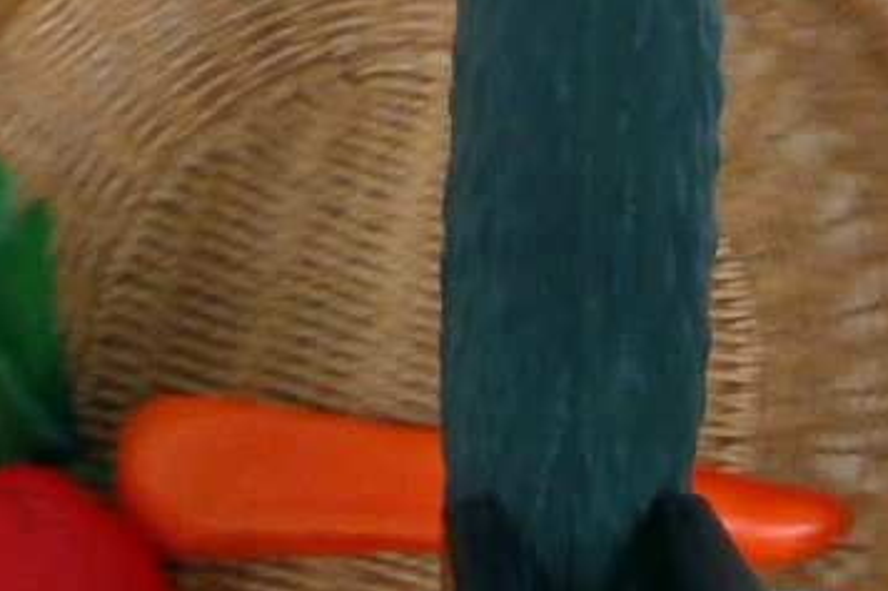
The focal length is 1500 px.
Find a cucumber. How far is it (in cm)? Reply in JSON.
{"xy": [577, 250], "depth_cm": 18.0}
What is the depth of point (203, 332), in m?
0.400
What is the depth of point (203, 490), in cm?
35.8
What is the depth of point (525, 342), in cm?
18.2
